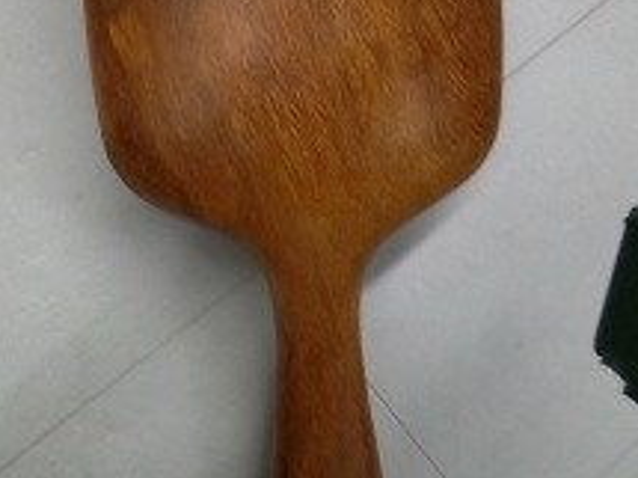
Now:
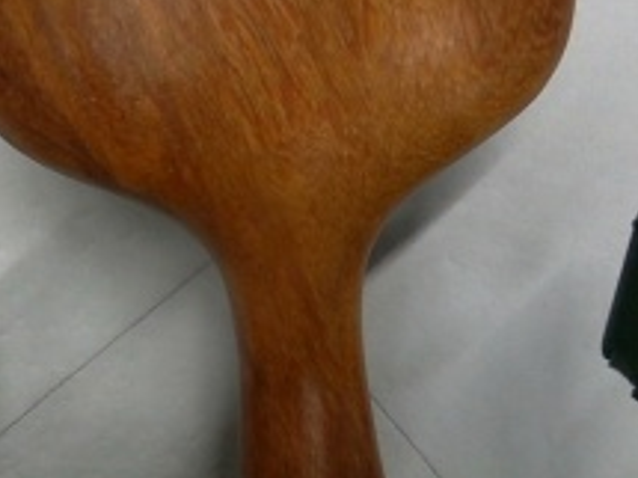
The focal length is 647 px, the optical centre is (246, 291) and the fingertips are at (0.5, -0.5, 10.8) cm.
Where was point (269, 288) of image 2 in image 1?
[301, 290]
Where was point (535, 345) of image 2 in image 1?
[485, 345]
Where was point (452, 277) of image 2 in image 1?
[424, 294]
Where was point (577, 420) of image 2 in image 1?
[512, 400]
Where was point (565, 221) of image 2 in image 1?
[505, 256]
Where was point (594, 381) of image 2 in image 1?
[538, 374]
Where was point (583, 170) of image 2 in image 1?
[517, 219]
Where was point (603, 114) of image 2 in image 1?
[531, 179]
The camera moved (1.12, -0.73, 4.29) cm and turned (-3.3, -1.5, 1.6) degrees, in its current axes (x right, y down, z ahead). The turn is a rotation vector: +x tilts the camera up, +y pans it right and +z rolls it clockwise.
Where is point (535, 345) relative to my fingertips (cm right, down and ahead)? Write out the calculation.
Match in image 1: (485, 345)
Lens distortion: small
With the camera's turn undone = (485, 345) rotated by (3.3, 1.5, -1.6) degrees = (505, 301)
Parallax in y = 301 - 345 = -44 px
Pixels from centre = 301 - 291 = 10 px
Depth = (focal length * move down - pixels from centre * move ahead) / parallax = (647 * (-0.73) - 10 * 4.29) / (-44) = (-472.31 - 42.9) / (-44) = -515.21 / (-44) = 11.7 cm
Right of the camera = (x - centre x) * depth / focal length = (535 - 246) * 11.7 / 647 = 5.2 cm
Down from the camera = (y - centre y) * depth / focal length = (345 - 291) * 11.7 / 647 = 1.0 cm
From the fingertips = (right, down, depth) - fingertips = (5.2, 1.0, 11.7) - (0.5, -0.5, 10.8) = (4.7, 1.5, 0.9) cm
Is that point where the fingertips would close? maybe
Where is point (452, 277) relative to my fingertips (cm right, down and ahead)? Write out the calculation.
Match in image 1: (424, 294)
Lens distortion: small
With the camera's turn undone = (424, 294) rotated by (3.3, 1.5, -1.6) degrees = (442, 251)
Parallax in y = 251 - 277 = -26 px
Pixels from centre = 251 - 291 = -40 px
Depth = (focal length * move down - pixels from centre * move ahead) / parallax = (647 * (-0.73) - (-40) * 4.29) / (-26) = (-472.31 - (-171.6)) / (-26) = -300.71 / (-26) = 11.6 cm
Right of the camera = (x - centre x) * depth / focal length = (452 - 246) * 11.6 / 647 = 3.7 cm
Down from the camera = (y - centre y) * depth / focal length = (277 - 291) * 11.6 / 647 = -0.3 cm
From the fingertips = (right, down, depth) - fingertips = (3.7, -0.3, 11.6) - (0.5, -0.5, 10.8) = (3.2, 0.2, 0.8) cm
Is that point where the fingertips would close? maybe
